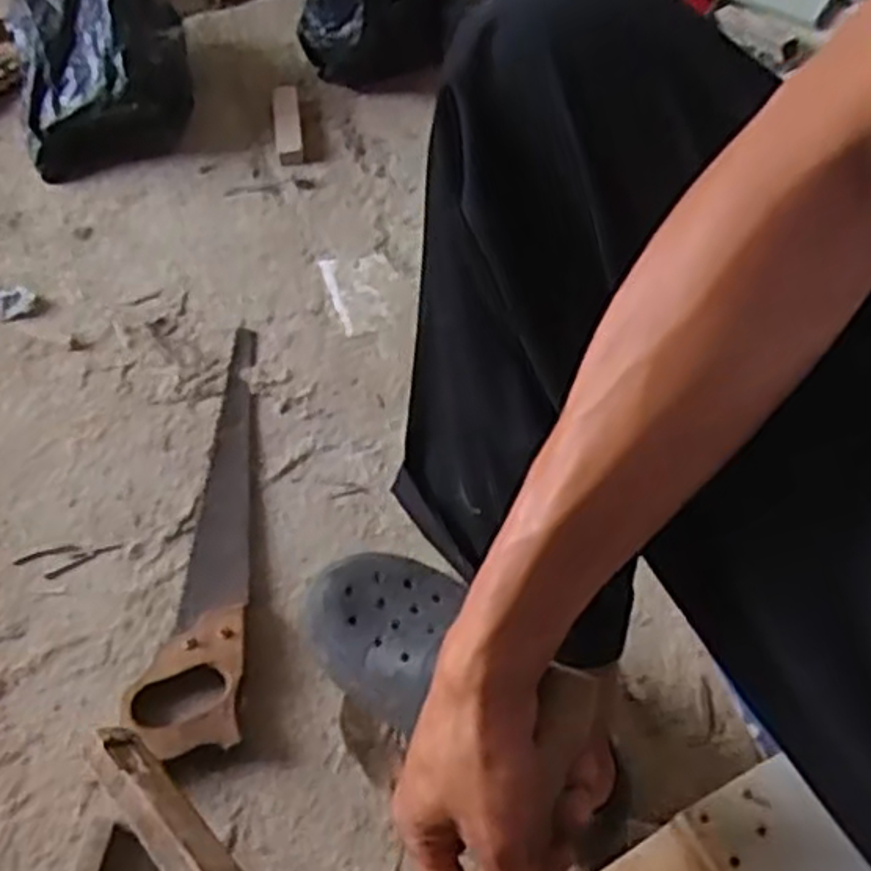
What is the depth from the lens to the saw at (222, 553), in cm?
84.2
